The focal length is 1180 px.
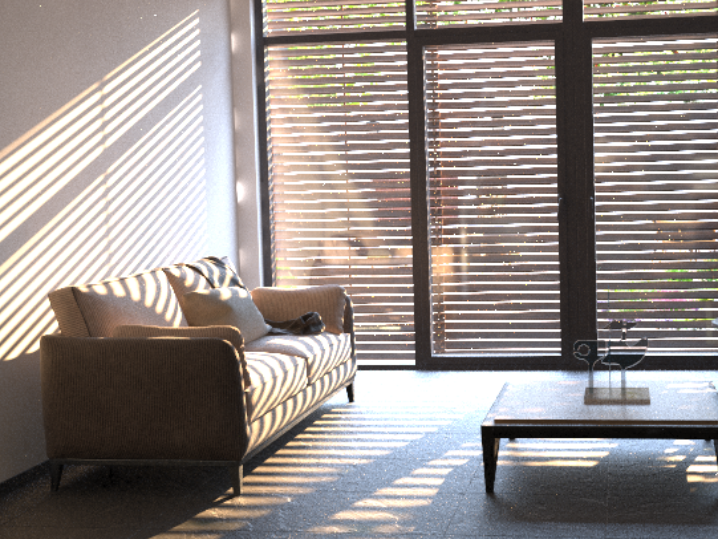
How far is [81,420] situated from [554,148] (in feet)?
13.8

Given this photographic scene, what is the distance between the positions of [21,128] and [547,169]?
3.92 meters

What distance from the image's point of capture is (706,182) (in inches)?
314

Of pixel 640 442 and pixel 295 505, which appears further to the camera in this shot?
pixel 640 442

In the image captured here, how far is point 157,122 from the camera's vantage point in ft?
23.3

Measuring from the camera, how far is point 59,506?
5.09m

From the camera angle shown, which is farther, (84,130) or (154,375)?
(84,130)

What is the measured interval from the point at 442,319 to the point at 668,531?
4.19 m

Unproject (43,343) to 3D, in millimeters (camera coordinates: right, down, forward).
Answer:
(-1386, 324, 5289)

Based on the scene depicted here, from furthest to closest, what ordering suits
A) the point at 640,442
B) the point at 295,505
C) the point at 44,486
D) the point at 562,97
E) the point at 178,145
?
the point at 562,97 → the point at 178,145 → the point at 640,442 → the point at 44,486 → the point at 295,505

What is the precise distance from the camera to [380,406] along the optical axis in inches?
278

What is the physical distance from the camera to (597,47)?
806 centimetres

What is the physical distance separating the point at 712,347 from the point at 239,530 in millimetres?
4522

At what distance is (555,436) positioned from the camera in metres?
4.92

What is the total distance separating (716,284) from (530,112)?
1.77 metres

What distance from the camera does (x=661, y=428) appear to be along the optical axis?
4815 mm

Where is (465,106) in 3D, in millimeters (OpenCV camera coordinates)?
(754, -1153, 8292)

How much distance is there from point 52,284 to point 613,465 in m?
2.82

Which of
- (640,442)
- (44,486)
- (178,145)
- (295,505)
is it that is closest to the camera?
(295,505)

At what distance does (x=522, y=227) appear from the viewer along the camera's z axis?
8.27 m

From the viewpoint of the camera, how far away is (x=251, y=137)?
27.8 feet

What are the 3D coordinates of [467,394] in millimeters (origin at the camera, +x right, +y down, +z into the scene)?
(684, 787, 7352)

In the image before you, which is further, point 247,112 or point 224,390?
point 247,112
